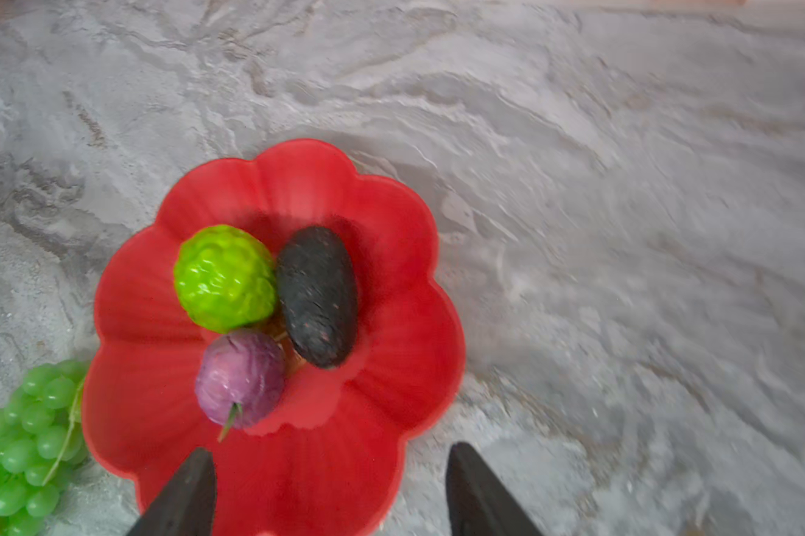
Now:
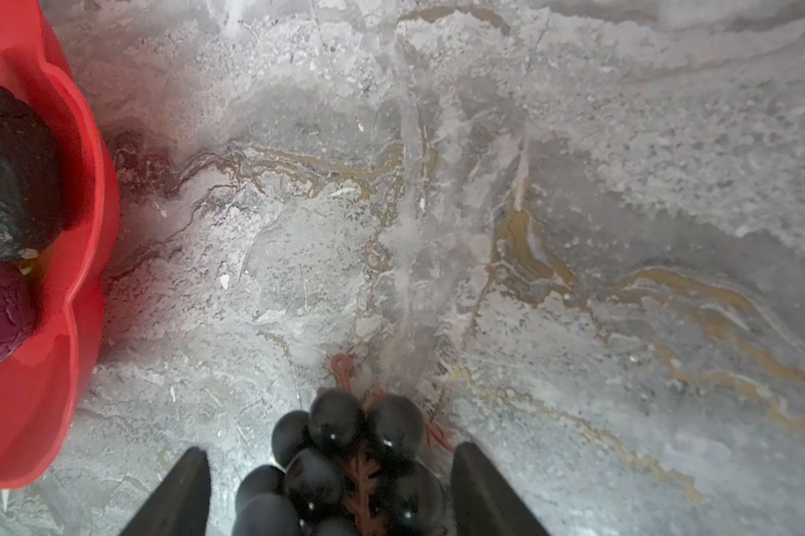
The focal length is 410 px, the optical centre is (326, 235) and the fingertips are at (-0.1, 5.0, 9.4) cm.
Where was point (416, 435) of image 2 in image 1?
out of view
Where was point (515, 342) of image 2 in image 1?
out of view
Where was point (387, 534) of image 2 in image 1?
out of view
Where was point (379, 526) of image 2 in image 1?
out of view
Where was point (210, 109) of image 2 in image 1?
[480, 335]
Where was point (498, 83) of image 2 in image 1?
[696, 438]
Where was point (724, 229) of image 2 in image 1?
out of view
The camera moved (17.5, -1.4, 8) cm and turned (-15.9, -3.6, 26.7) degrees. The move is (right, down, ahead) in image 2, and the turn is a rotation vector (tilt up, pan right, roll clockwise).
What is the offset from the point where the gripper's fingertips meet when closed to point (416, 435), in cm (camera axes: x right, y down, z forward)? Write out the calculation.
In image 1: out of view, so can't triangulate
Estimated depth ≈ 12.4 cm
Right of the camera ≈ 2.7 cm
Down from the camera ≈ 5.7 cm
From the fingertips = (right, down, depth) − fingertips = (2.7, 5.7, 12.4) − (-0.1, 5.0, 9.4) = (2.8, 0.7, 3.0) cm
Between the fingers? no
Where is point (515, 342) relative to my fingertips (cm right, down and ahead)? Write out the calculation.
In image 1: out of view, so can't triangulate
Estimated depth ≈ 13.7 cm
Right of the camera ≈ 6.4 cm
Down from the camera ≈ 3.4 cm
From the fingertips = (right, down, depth) − fingertips = (6.4, 3.4, 13.7) − (-0.1, 5.0, 9.4) = (6.5, -1.6, 4.3) cm
Between the fingers? no
